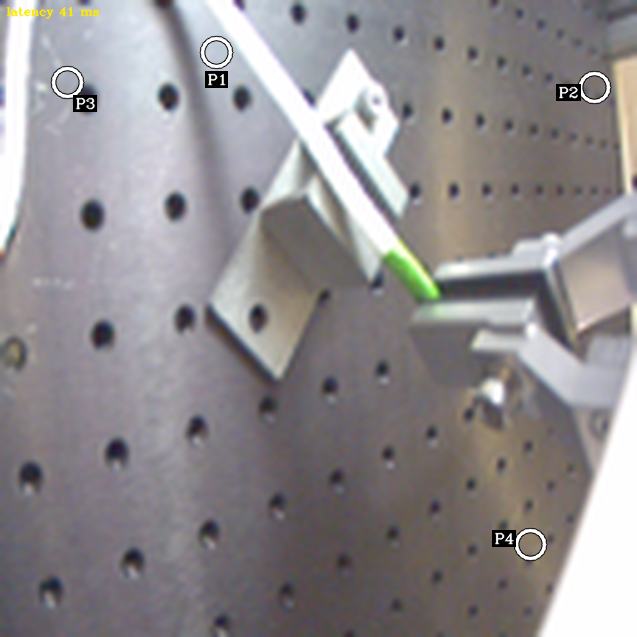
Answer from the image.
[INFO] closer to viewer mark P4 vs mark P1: mark P1
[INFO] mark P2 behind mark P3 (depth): 19 centimeters
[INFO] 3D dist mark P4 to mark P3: 27 centimeters
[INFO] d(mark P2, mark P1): 28 centimeters
